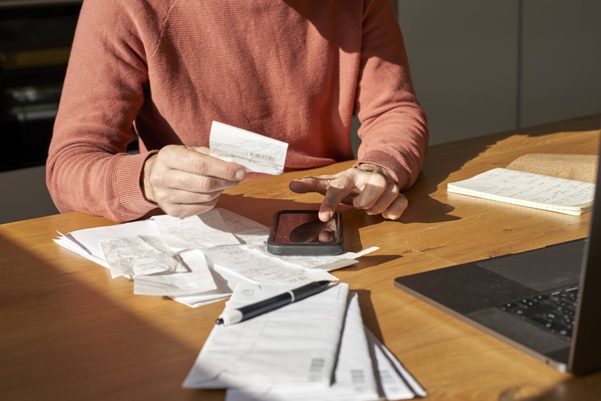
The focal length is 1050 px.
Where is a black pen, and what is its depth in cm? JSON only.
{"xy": [270, 304], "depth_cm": 108.1}
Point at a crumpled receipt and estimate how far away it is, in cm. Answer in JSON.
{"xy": [247, 149], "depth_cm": 125.2}
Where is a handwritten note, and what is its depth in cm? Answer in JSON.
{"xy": [529, 190], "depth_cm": 147.7}
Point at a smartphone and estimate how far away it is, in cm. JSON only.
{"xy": [305, 233], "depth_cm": 129.8}
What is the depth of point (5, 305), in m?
1.164
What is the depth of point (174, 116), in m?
1.663
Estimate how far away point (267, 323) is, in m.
1.051
